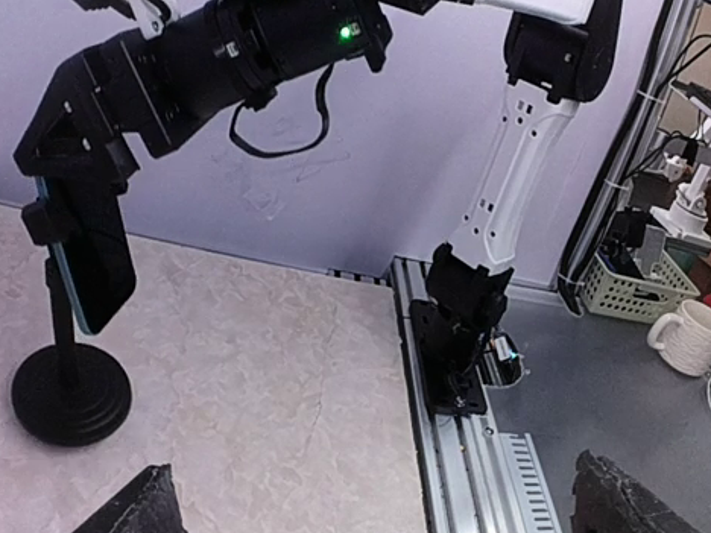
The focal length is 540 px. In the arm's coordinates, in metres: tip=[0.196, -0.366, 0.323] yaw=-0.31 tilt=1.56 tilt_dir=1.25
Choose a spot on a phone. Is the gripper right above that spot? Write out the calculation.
Phone: at (93, 258)
Where the gripper would land: below the image
Offset right in the image ≈ -0.157 m
Offset up in the image ≈ 0.212 m
Image right, in the arm's axes = (cos(yaw), sin(yaw)) = (cos(-0.31), sin(-0.31)) = (0.952, -0.305)
Image up, in the arm's axes = (-sin(yaw), cos(yaw)) = (0.305, 0.952)
Move = offset right * image right + offset up * image up = -0.157 * (0.952, -0.305) + 0.212 * (0.305, 0.952) = (-0.085, 0.250) m
New position = tip + move = (0.196, -0.366) + (-0.085, 0.250) = (0.111, -0.116) m
Length of the move = sqrt((-0.085)^2 + 0.250^2) = 0.264 m
Lined up (within 0.02 m)? 0.264 >= 0.02, so no
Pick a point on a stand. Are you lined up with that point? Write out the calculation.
Stand: at (70, 387)
Where the gripper would land: below the image
Offset right in the image ≈ -0.207 m
Offset up in the image ≈ 0.243 m
Image right, in the arm's axes = (cos(yaw), sin(yaw)) = (cos(-0.31), sin(-0.31)) = (0.952, -0.305)
Image up, in the arm's axes = (-sin(yaw), cos(yaw)) = (0.305, 0.952)
Move = offset right * image right + offset up * image up = -0.207 * (0.952, -0.305) + 0.243 * (0.305, 0.952) = (-0.123, 0.294) m
New position = tip + move = (0.196, -0.366) + (-0.123, 0.294) = (0.073, -0.072) m
Length of the move = sqrt((-0.123)^2 + 0.294^2) = 0.319 m
Lined up (within 0.02 m)? 0.319 >= 0.02, so no
